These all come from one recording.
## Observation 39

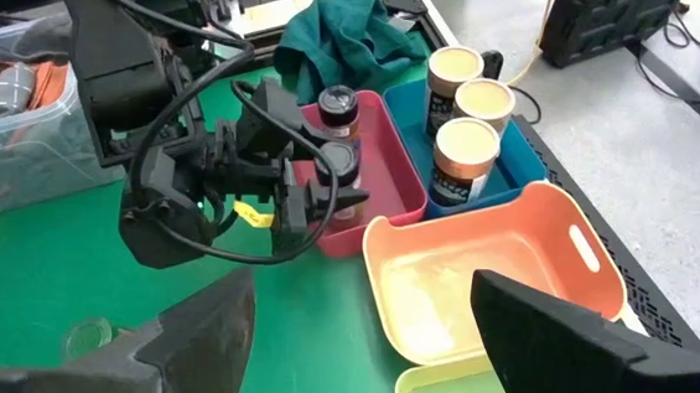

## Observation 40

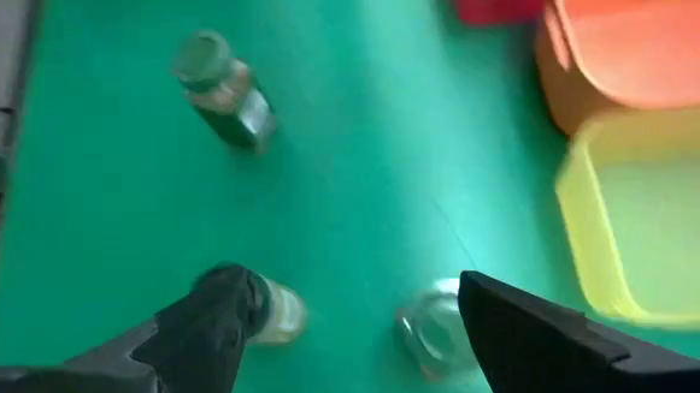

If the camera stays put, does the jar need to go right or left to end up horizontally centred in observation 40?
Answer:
right
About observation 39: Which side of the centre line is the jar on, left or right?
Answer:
right
